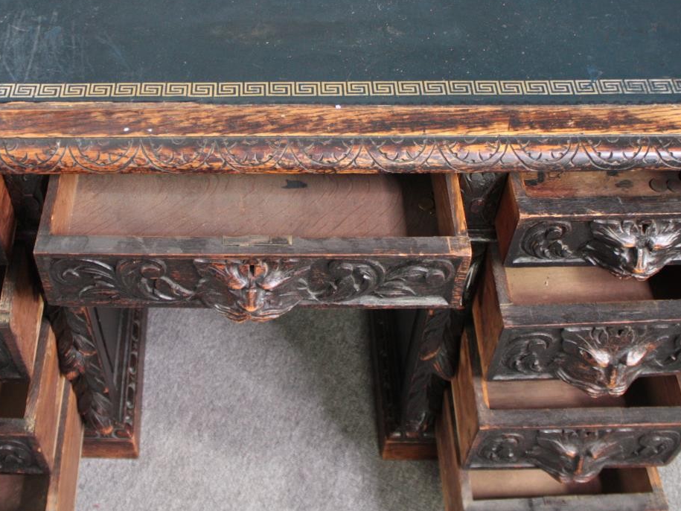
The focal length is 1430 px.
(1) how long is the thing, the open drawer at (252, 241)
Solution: About 0.48 m.
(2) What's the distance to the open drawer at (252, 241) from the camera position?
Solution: About 1.54 m.
